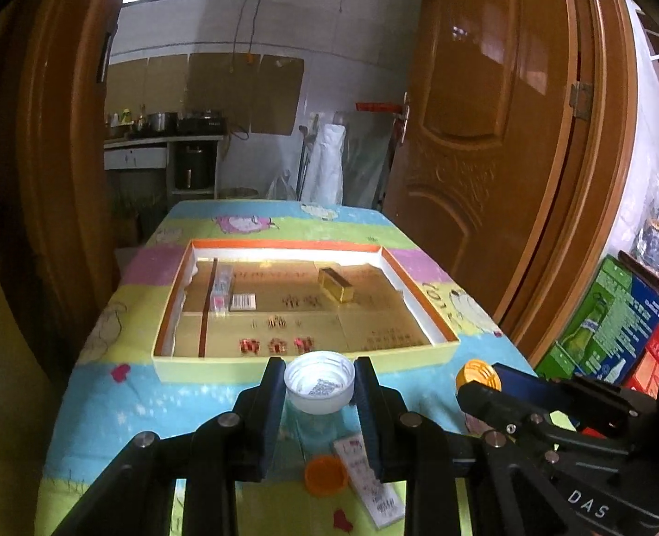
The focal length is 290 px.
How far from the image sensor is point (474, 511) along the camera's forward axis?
4.8 cm

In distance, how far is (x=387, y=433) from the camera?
71 mm

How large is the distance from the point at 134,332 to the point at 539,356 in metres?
0.832

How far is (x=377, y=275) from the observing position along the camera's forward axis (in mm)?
422

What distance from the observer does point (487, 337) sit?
0.343 metres

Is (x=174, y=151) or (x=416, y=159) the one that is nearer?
(x=416, y=159)

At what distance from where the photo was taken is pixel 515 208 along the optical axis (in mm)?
592

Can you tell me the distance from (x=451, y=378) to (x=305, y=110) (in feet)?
7.300

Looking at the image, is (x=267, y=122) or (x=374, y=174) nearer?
(x=374, y=174)

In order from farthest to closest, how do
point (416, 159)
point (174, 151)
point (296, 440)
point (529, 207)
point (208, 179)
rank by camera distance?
point (208, 179), point (174, 151), point (416, 159), point (529, 207), point (296, 440)

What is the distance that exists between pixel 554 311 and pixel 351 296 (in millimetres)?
535

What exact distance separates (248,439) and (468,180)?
2.900 ft

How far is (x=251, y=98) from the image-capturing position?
182.7cm

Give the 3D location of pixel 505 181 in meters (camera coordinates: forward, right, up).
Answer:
(0.617, 0.458, 0.234)

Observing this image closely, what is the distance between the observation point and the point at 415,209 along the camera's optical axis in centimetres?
107.3

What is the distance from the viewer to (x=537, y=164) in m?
0.507

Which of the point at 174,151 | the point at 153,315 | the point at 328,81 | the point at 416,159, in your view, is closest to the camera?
the point at 153,315

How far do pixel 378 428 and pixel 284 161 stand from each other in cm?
227.9

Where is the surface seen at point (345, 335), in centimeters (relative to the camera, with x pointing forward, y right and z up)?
(29.9, 1.7, -7.2)

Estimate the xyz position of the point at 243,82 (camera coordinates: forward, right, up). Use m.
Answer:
(1.741, -0.627, 1.413)

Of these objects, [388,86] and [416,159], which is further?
[388,86]

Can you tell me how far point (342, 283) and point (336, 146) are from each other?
1343 mm

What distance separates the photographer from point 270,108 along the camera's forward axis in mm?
1915
